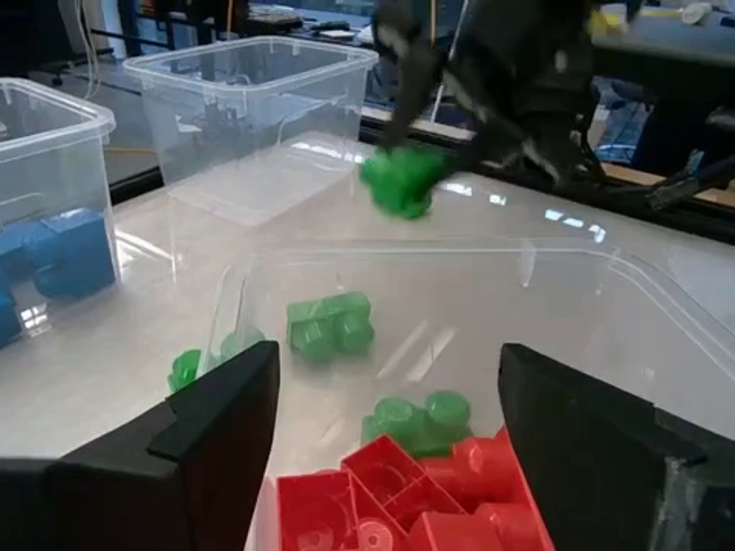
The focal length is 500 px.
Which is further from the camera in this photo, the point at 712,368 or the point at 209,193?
the point at 209,193

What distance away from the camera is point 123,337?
0.372m

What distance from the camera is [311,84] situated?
1.665 feet

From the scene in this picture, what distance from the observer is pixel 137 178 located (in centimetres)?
58.1

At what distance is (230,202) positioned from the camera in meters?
0.535

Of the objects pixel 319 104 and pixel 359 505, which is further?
pixel 319 104

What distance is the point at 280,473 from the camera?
289 millimetres

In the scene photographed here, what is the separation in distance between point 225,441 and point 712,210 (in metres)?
0.713

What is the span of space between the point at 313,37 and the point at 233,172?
1.836m

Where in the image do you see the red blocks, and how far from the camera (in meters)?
(424, 498), 0.247 meters

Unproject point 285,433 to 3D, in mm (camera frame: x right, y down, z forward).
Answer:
(-53, 102, 315)

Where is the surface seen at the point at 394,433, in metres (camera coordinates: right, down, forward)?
(0.015, 0.091, 0.286)

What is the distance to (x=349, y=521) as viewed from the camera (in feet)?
0.729

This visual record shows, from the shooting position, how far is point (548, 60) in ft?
1.021

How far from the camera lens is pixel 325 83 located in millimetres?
528

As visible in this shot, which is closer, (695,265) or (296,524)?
(296,524)

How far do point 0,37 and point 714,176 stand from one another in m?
4.488
